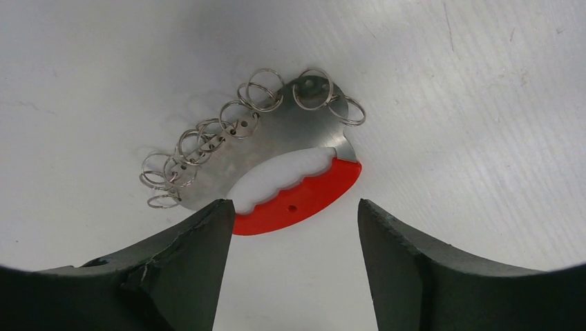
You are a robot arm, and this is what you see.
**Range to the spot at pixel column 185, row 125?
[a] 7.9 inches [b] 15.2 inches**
a

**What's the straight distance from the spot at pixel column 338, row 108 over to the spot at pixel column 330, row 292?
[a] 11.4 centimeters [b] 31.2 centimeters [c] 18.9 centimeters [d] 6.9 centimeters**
c

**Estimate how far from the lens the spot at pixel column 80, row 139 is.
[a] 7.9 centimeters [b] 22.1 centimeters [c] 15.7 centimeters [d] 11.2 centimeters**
b

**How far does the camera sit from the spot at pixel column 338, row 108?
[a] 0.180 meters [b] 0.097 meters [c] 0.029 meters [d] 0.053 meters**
a

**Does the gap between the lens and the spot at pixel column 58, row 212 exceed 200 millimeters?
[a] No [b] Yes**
b

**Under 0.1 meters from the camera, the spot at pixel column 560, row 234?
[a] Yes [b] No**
b

